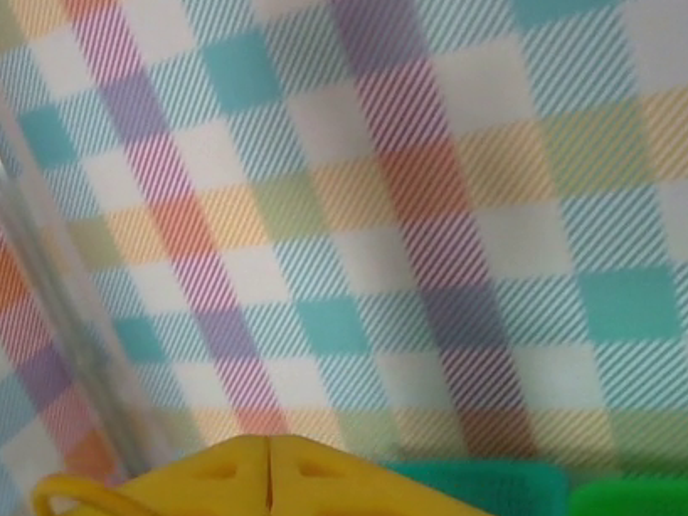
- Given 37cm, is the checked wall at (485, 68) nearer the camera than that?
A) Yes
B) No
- B) No
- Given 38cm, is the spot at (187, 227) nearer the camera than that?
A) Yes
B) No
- B) No
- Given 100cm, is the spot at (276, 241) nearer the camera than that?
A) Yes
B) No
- A) Yes
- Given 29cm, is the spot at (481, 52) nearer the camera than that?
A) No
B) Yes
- A) No
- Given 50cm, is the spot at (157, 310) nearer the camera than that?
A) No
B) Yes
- A) No
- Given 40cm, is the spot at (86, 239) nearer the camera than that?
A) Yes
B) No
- B) No
